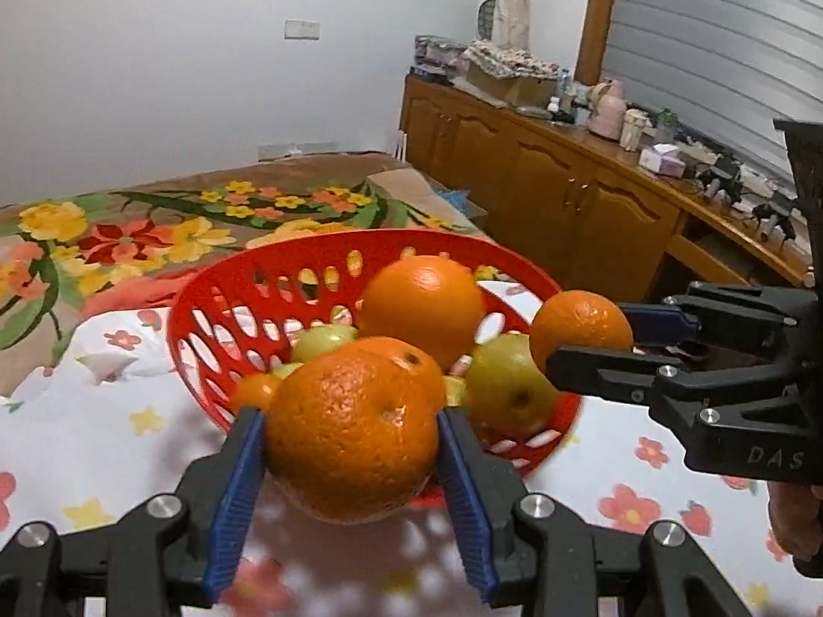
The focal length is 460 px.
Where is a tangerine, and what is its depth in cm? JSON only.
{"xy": [351, 437], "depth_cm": 9.8}
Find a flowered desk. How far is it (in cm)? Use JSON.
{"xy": [8, 453], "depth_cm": 23.0}
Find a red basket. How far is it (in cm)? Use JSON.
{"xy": [238, 312], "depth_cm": 30.5}
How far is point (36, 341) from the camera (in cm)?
67.3
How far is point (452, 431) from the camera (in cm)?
10.6
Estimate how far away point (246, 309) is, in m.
0.31
